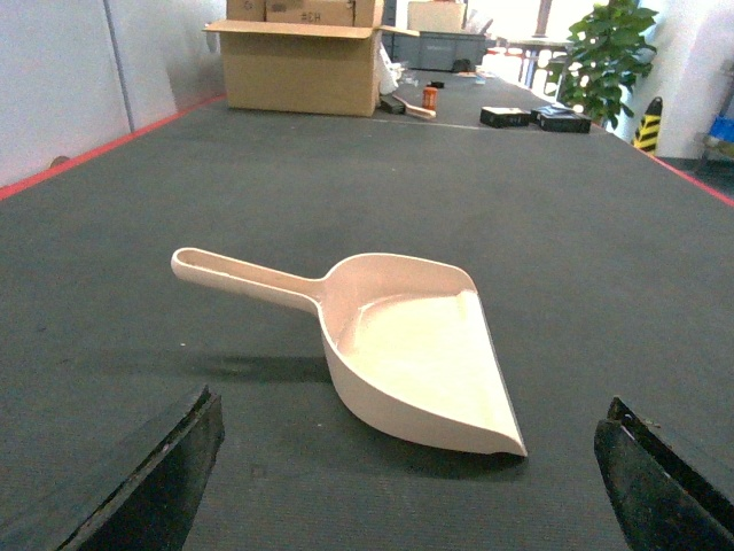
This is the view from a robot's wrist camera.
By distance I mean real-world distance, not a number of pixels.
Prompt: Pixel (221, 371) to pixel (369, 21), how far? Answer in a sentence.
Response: They're about 50.0 inches apart.

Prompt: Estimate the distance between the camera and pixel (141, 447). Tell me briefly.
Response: Close to 3.1 inches.

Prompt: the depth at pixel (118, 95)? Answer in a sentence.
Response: It's 43.5 inches away.

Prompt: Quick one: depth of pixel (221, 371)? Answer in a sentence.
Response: I'd say 15.9 inches.

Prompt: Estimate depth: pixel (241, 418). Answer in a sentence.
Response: I'd say 14.1 inches.

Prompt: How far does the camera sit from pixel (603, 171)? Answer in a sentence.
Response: The depth is 41.0 inches.

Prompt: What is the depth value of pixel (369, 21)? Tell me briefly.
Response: Looks like 52.9 inches.

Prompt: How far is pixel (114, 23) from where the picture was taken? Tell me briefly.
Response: 41.6 inches or so.

